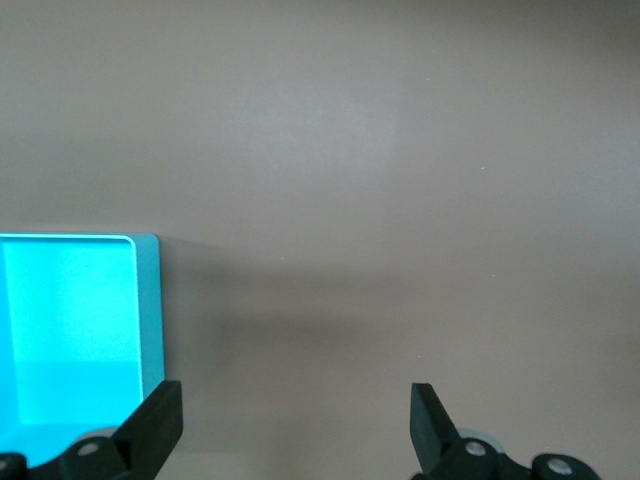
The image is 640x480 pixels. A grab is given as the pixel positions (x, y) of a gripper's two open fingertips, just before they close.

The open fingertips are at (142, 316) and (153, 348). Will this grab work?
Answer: No

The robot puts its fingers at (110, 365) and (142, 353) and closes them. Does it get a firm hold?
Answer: No

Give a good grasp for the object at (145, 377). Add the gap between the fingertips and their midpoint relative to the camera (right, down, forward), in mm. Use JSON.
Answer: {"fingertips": [[129, 316], [164, 312]], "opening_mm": 48, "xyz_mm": [-234, 93, 514]}

